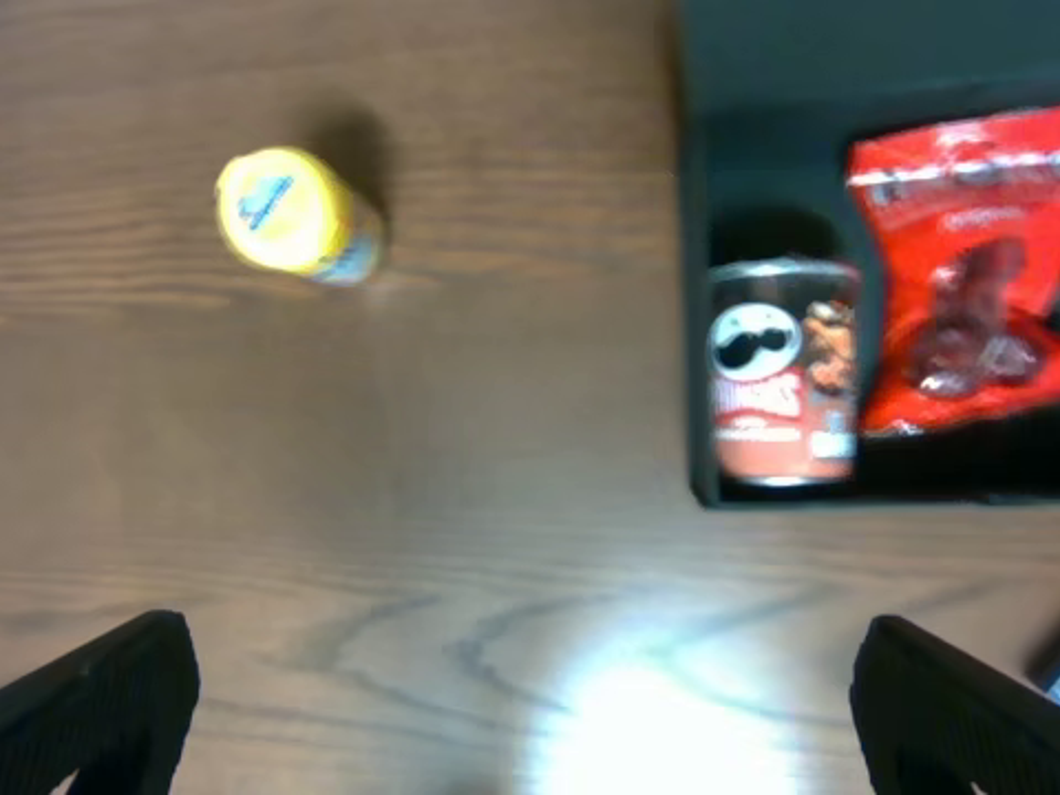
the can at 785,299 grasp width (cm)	7
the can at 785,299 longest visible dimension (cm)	10
